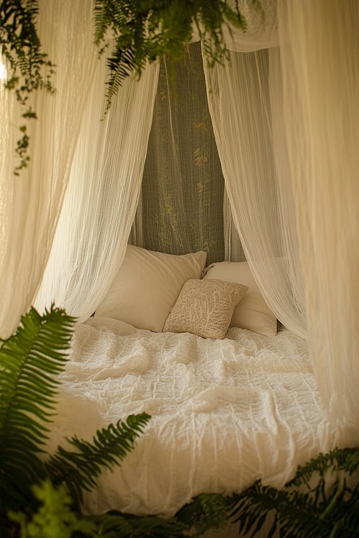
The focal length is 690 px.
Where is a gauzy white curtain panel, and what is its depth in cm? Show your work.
Position in the image: (259, 176)
Edge pixels: (236, 54), (291, 329)
Span in pixels = √((291 - 236)² + (329 - 54)²) = 280 px
True span ≈ 155.8 cm
Distance = focal length · true span / span in pixels = 690 · 155.8 / 280 = 383.9 cm
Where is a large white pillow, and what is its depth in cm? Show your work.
Position in the image: (149, 287)
Edge pixels: (96, 316), (202, 250)
Span in pixels = √((202 - 96)² + (316 - 250)²) = 125 px
True span ≈ 76.4 cm
Distance = focal length · true span / span in pixels = 690 · 76.4 / 125 = 421.7 cm
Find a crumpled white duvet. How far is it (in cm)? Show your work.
Position in the image: (190, 412)
Edge pixels: (59, 406), (326, 418)
Span in pixels = √((326 - 59)² + (418 - 406)²) = 267 px
True span ≈ 114.5 cm
Distance = focal length · true span / span in pixels = 690 · 114.5 / 267 = 295.9 cm
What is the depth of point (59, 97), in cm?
291.0
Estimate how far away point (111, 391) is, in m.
3.086
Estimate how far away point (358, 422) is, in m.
2.826
